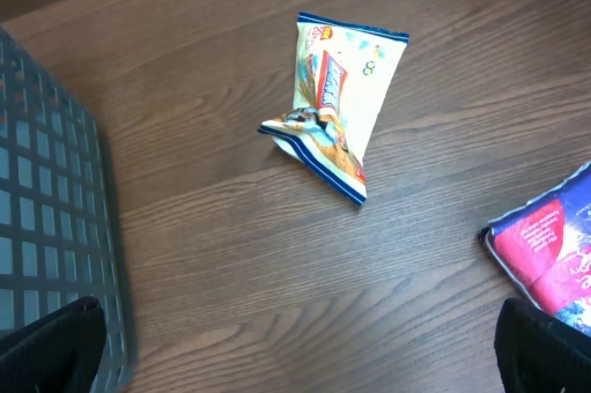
Depth-wise, along the approach, the grey basket at (21, 236) lies in front of the fingers by 6 inches.
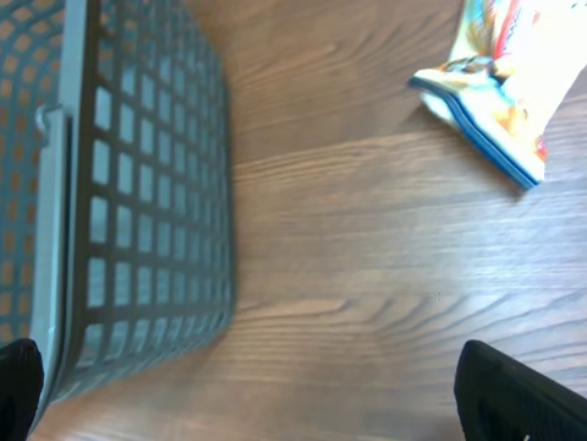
Depth-wise, along the approach, the grey basket at (40, 219) lies in front of the fingers by 4 inches.
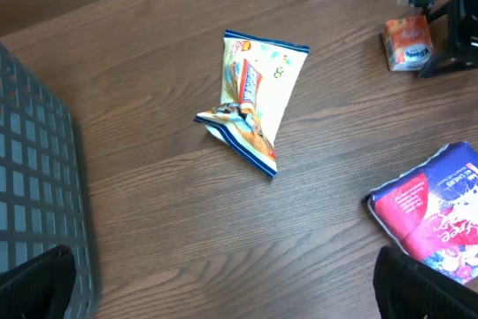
Depth-wise, along the approach, the grey basket at (12, 196) lies in front of the fingers by 6 inches.
